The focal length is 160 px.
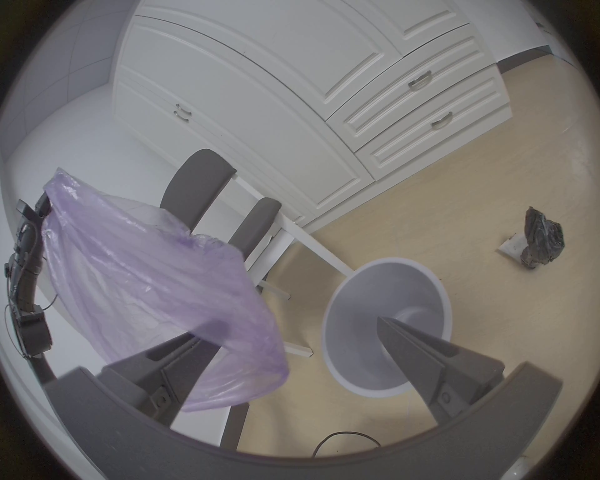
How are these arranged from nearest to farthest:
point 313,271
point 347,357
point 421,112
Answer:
point 347,357 < point 421,112 < point 313,271

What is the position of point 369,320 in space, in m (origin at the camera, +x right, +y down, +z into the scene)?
(0.172, 0.201, 0.363)

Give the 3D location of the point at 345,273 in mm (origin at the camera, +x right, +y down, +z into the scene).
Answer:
(129, 95, 452)

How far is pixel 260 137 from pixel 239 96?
8.28 inches

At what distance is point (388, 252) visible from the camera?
0.56 m

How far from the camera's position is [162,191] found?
93.9 centimetres

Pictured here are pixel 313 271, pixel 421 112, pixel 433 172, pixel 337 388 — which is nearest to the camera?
pixel 337 388

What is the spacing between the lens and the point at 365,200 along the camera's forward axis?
2.719 feet

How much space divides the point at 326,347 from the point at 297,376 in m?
0.41

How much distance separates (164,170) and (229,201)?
0.68m

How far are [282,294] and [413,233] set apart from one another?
0.69 meters

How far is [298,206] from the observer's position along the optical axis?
94.8 cm

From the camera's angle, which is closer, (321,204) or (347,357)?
(347,357)

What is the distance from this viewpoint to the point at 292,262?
1.09 metres

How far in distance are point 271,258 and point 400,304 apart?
0.34 m

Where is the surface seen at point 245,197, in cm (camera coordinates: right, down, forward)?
(-34.5, -26.8, 96.8)

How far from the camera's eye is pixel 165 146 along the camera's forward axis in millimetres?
739

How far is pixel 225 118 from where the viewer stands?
1.983ft

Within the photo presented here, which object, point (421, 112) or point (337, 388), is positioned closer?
point (337, 388)

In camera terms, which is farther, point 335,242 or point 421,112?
point 335,242

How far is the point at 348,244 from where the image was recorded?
0.77 meters

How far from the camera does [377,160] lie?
0.64 metres

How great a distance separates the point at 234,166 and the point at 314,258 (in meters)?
0.68
